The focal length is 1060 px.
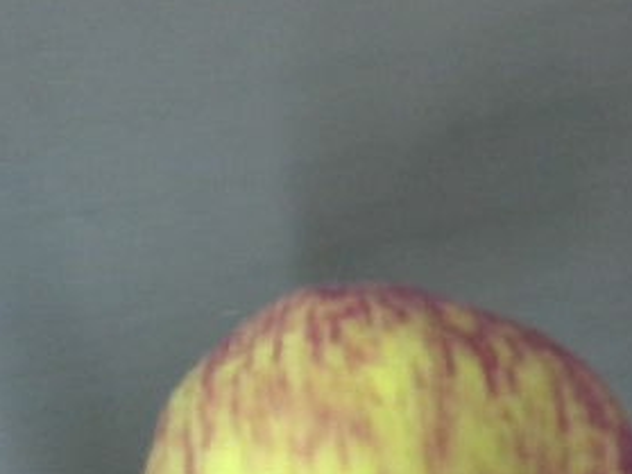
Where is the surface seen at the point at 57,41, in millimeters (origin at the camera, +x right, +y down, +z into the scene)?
(-54, -41, 220)

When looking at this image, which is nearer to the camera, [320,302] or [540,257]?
[320,302]

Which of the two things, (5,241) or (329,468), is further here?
(5,241)

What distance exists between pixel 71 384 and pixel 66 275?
24 millimetres

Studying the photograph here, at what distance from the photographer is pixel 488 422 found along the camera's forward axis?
11.0cm

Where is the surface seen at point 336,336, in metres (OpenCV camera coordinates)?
(0.002, 0.011, 0.117)

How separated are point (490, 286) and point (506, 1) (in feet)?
0.194

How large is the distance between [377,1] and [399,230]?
48 millimetres

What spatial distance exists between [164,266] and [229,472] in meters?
0.121

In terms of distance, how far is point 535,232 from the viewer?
0.221 m

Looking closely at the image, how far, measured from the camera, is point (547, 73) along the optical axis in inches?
8.50

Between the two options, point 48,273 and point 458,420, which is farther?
point 48,273

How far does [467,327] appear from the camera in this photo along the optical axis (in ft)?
0.397

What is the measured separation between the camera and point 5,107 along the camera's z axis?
0.734ft

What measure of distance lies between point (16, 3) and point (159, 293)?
6.8 centimetres

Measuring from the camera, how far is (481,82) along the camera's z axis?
21.7 cm

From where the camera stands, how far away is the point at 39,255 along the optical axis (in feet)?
0.751

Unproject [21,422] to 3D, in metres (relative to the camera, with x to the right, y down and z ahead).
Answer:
(-0.065, 0.041, 0.235)

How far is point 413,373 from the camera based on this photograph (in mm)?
112

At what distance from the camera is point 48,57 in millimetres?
221

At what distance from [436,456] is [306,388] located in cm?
1.5
